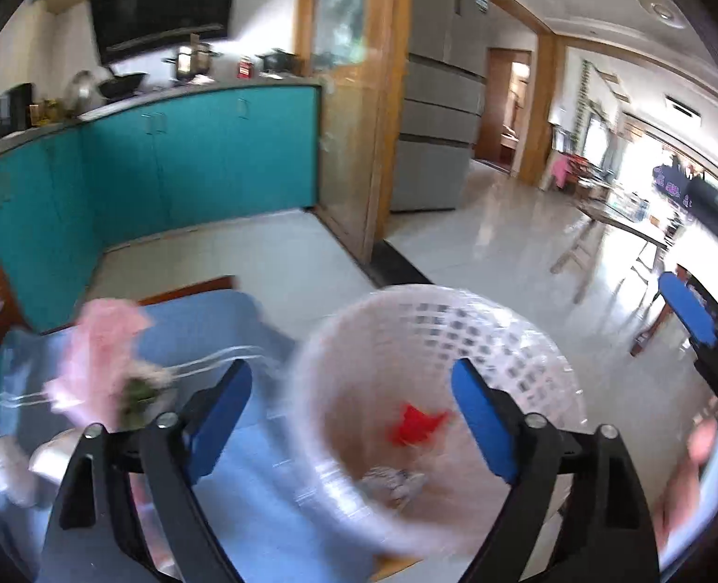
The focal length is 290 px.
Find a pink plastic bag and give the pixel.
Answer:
[103, 355]

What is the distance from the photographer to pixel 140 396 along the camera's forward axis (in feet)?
0.60

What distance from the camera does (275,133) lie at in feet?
4.14

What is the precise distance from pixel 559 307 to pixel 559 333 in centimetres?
20.3

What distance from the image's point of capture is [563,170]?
2.83 metres

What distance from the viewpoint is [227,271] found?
113.7 cm

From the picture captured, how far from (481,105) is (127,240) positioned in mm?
2286

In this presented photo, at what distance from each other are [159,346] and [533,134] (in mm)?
4270

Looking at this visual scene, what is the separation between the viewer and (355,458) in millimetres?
329

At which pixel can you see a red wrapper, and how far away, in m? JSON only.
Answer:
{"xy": [416, 425], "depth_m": 0.374}

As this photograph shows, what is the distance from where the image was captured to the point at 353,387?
12.03 inches

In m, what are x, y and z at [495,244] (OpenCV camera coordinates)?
(0.825, -0.278, 1.586)

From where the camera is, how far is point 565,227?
2.08 m

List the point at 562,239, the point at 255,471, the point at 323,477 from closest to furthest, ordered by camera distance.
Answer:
the point at 323,477 → the point at 255,471 → the point at 562,239

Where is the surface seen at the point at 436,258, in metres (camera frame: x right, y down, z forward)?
(0.386, -0.166, 1.393)

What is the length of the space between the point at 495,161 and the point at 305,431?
4950 mm

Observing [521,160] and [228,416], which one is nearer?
[228,416]

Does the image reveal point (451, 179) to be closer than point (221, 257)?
No

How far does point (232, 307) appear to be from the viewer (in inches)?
13.28

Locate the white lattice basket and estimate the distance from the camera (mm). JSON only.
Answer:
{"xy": [456, 322], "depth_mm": 342}
